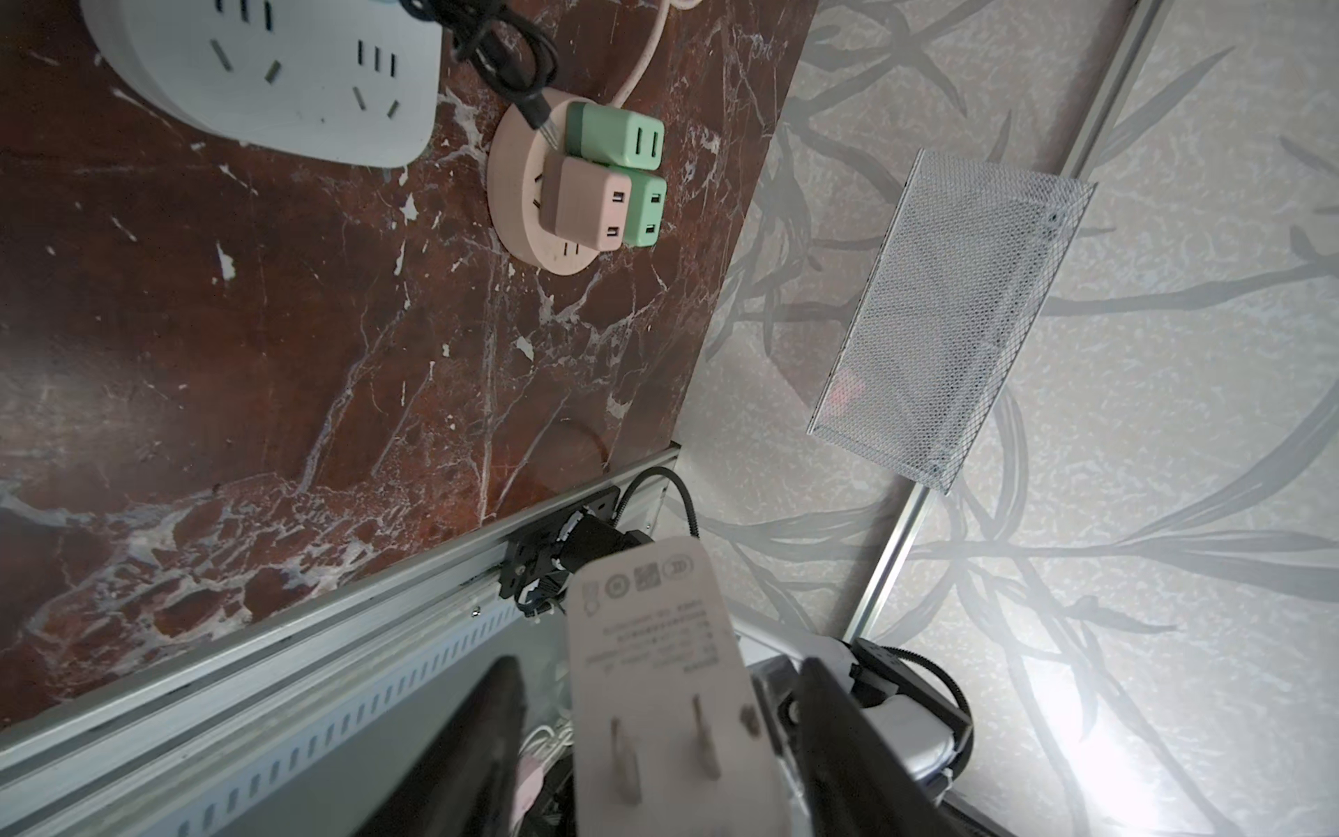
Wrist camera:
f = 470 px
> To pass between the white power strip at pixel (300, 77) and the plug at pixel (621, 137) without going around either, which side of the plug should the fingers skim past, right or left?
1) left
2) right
1
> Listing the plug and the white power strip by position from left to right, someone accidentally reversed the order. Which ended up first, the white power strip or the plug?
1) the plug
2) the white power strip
1
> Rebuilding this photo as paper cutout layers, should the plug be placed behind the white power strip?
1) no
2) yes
2
